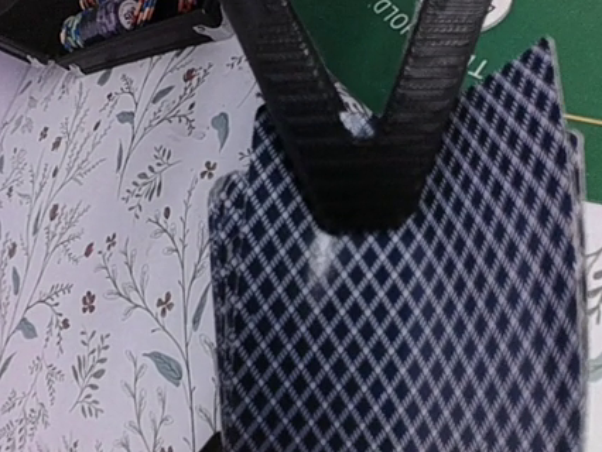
Please compute the straight-line distance between the surface at x=164, y=113 and the surface at x=154, y=437. In centimeters, please. Return JSON.
Answer:
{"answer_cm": 21.4}
Estimate the distance between the camera and the surface at x=310, y=411. In centimeters, please. Return JSON.
Answer:
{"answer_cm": 7.5}
I'm trying to figure out if the surface at x=154, y=437 or the surface at x=143, y=157 is closer to the camera. Which? Return JSON.
Answer:
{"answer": "surface at x=154, y=437"}
Estimate the camera's range to the surface at x=385, y=349. In centimeters, please. Return JSON.
Answer:
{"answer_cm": 7.4}
How far is the surface at x=65, y=293 from where the picture was taken? In centimeters, please. Return JSON.
Answer:
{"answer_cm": 33.1}
